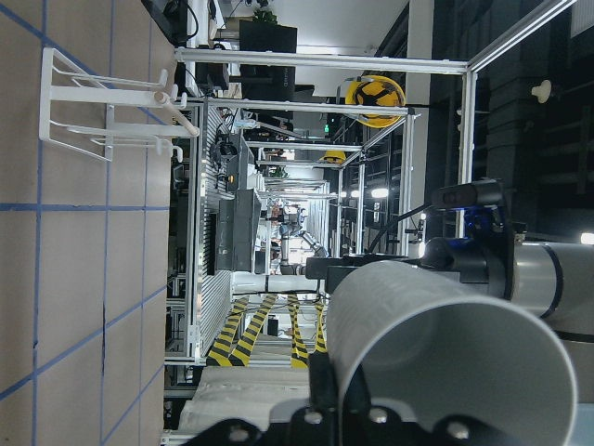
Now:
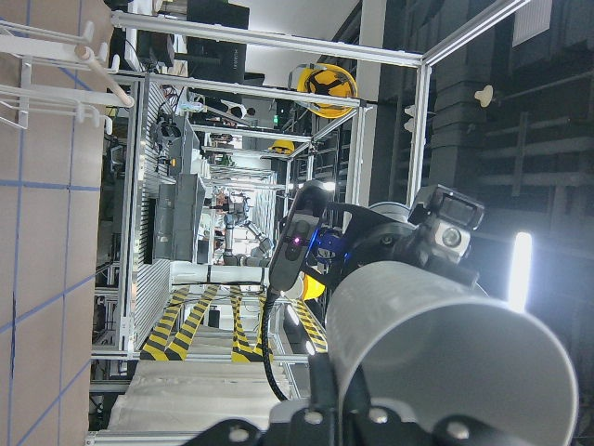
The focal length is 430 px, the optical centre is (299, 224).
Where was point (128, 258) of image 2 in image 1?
[193, 270]
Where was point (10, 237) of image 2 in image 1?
[100, 254]
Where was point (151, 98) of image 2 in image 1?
[210, 121]
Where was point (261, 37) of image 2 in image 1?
[309, 59]
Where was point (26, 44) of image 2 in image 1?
[114, 94]
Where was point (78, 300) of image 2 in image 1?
[154, 309]
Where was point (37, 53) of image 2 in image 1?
[123, 101]
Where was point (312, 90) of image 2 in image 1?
[360, 102]
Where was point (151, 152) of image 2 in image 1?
[211, 171]
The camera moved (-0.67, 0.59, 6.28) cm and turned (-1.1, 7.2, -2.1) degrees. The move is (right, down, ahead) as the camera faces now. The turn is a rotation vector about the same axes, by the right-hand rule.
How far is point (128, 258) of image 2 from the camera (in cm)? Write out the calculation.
In image 1: (193, 270)
Lens distortion: small
Corrected for the turn = (193, 270) rotated by (1.1, -7.2, 2.1) degrees = (132, 258)
Shift in x = 132 - 128 = 4 px, too small to triangulate
Estimated depth ≈ 172.3 cm
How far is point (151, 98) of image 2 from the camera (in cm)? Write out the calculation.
In image 1: (210, 121)
Lens distortion: small
Corrected for the turn = (210, 121) rotated by (1.1, -7.2, 2.1) degrees = (155, 104)
Shift in y = 104 - 98 = 6 px, too small to triangulate
Estimated depth ≈ 179.4 cm
